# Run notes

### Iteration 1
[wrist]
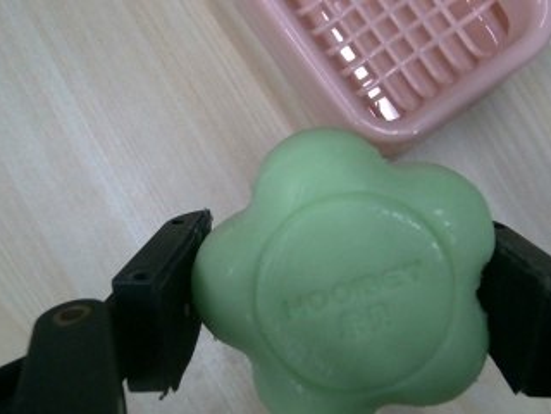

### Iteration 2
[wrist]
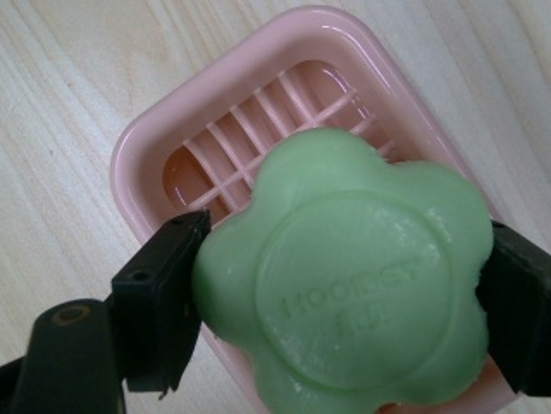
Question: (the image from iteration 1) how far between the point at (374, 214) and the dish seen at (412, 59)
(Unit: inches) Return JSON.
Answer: {"value_in": 4.1}

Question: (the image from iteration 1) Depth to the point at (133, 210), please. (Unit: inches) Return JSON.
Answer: {"value_in": 6.4}

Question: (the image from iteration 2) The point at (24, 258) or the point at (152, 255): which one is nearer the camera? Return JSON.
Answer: {"value": "point at (152, 255)"}

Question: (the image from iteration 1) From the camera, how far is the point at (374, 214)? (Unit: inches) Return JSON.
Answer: {"value_in": 2.6}

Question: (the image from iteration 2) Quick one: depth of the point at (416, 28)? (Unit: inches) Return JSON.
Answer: {"value_in": 5.0}

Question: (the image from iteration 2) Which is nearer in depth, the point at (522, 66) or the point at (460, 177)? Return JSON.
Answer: {"value": "point at (460, 177)"}

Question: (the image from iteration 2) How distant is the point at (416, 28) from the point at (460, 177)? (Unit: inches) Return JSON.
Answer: {"value_in": 3.1}

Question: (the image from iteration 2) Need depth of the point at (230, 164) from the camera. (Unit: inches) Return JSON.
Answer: {"value_in": 4.8}

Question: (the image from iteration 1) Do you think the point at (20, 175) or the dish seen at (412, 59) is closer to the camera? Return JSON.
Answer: {"value": "dish seen at (412, 59)"}

